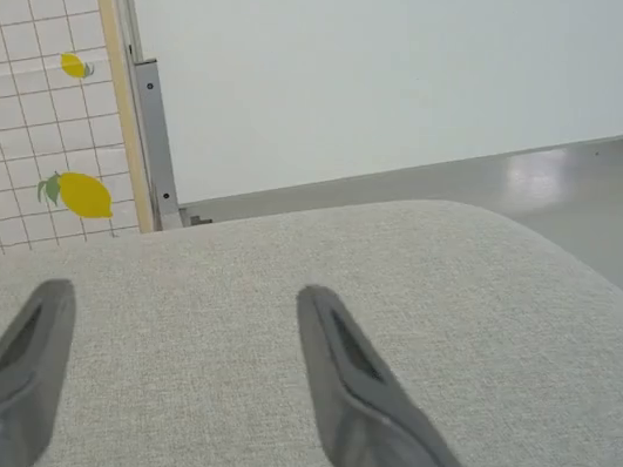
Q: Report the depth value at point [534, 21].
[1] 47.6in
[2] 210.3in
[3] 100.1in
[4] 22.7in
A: [1]
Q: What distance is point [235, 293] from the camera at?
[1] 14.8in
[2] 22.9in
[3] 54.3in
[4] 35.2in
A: [1]
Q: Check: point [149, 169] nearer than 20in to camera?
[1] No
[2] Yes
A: [1]
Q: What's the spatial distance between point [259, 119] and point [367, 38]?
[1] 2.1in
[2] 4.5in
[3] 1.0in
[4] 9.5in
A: [4]
